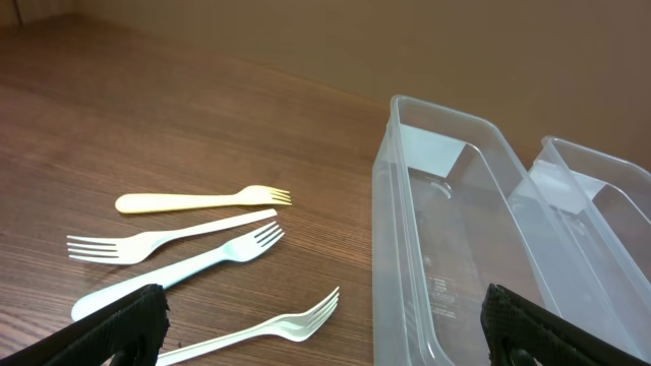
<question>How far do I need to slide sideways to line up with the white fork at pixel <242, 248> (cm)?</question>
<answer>Left by 7 centimetres.</answer>
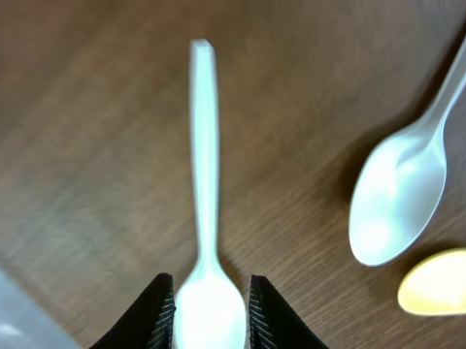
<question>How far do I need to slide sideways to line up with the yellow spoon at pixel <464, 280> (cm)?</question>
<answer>Right by 12 centimetres.</answer>
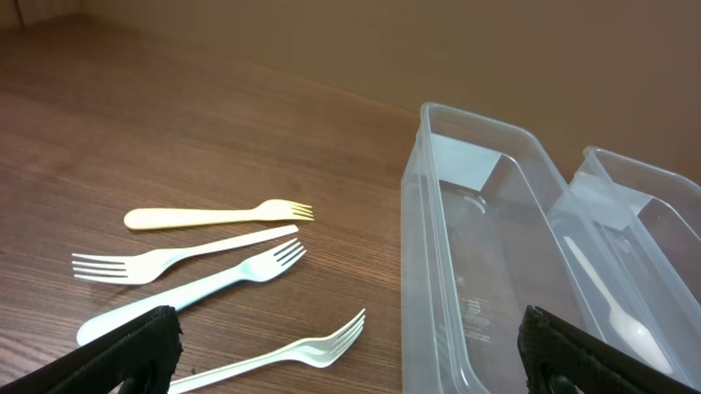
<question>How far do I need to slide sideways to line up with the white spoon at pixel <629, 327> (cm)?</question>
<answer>Right by 19 centimetres.</answer>
